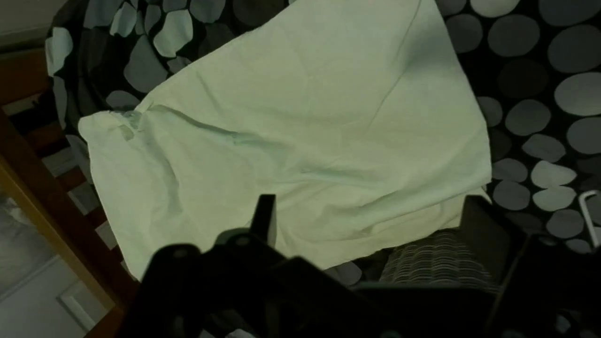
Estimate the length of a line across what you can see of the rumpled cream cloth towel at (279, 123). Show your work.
Physical size ≈ 39.0 cm
Opposite edges: (249, 31), (327, 268)
Size in the image = √((327 − 249)² + (268 − 31)²) = 250 px
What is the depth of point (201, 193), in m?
0.609
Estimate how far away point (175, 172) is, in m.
0.609
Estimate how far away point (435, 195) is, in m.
0.409
